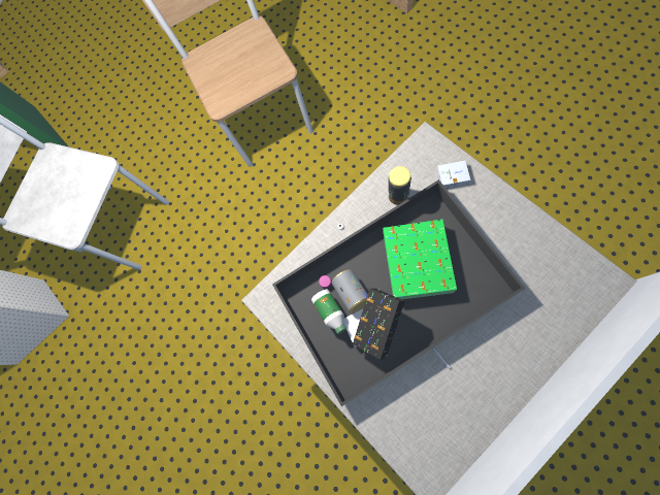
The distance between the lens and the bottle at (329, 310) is 1.1 metres.
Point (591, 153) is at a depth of 1.9 metres.
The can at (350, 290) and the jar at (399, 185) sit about 0.3 metres from each other.
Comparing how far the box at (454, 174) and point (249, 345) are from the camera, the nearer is the box at (454, 174).
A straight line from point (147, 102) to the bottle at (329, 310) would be 2.0 metres long.
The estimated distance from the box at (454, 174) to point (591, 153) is 1.1 metres.
